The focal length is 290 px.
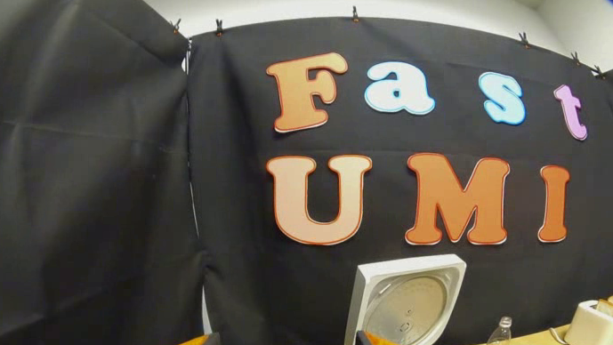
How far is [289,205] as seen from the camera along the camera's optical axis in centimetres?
89.7

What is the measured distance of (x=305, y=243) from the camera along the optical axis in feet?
2.867

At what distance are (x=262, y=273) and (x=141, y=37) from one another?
1.012m

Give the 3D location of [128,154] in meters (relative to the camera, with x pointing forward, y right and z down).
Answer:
(0.627, -0.449, -0.071)

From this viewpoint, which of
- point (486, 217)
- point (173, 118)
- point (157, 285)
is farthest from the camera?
point (173, 118)

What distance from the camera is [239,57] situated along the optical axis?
0.993 m

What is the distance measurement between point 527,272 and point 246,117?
113.1 cm

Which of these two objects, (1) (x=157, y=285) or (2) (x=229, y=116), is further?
(2) (x=229, y=116)

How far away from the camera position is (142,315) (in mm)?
533

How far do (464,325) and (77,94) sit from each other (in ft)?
4.207

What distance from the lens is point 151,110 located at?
29.80 inches

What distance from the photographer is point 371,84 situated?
0.891 m

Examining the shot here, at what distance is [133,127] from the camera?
65.8cm

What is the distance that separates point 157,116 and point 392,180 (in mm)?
754

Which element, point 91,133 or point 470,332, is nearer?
point 91,133

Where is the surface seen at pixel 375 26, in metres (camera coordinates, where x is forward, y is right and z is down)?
(0.927, 0.266, -0.640)

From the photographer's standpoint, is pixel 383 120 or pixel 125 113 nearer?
pixel 125 113

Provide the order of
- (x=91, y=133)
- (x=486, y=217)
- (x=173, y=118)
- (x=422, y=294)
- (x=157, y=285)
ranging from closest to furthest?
(x=422, y=294), (x=91, y=133), (x=157, y=285), (x=486, y=217), (x=173, y=118)

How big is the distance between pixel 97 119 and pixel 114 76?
0.530ft

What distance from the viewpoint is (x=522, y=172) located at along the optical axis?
730 millimetres

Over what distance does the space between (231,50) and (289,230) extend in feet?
2.661

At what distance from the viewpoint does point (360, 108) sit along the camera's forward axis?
887 millimetres

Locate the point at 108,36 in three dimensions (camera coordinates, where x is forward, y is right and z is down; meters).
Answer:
(0.543, -0.506, -0.449)
